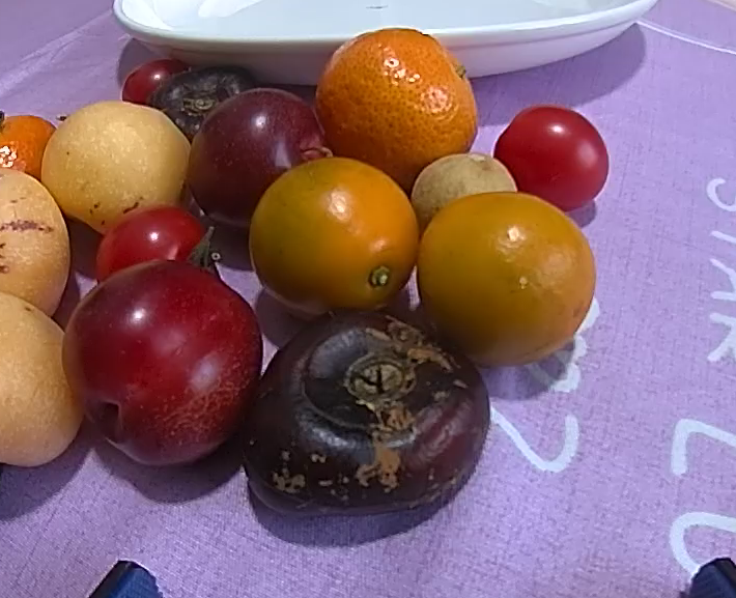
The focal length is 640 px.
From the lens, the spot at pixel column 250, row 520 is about 12.3 centimeters away.
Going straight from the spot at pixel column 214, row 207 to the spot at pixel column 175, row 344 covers 6.2 centimeters.
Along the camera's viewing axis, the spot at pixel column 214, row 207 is 16.6 centimeters out.
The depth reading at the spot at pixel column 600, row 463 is 12.6 centimeters.
